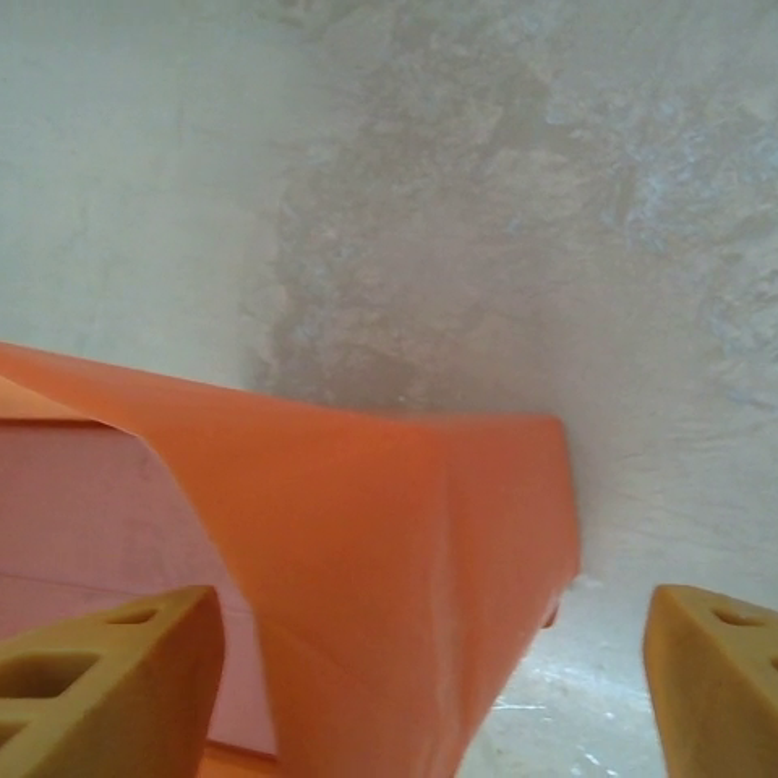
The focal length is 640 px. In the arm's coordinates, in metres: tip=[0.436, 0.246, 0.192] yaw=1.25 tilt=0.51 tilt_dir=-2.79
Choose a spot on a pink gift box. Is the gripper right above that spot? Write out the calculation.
Pink gift box: pixel (29, 487)
Going straight down, the gripper lands at: (580, 438)
Error right in the picture ~ -0.120 m
Error up in the picture ~ 0.002 m
Picture right, in the arm's axes = (cos(yaw), sin(yaw)) = (cos(1.25), sin(1.25)) = (0.315, 0.949)
Picture up, in the arm's axes = (-sin(yaw), cos(yaw)) = (-0.949, 0.315)
Move = error right * picture right + error up * picture up = -0.120 * (0.315, 0.949) + 0.002 * (-0.949, 0.315) = (-0.040, -0.113) m
Goal = tip + move = (0.436, 0.246) + (-0.040, -0.113) = (0.396, 0.133) m
Distance to move = sqrt((-0.040)**2 + (-0.113)**2) = 0.120 m
Lined up (within 0.02 m)? 0.120 >= 0.02, so no
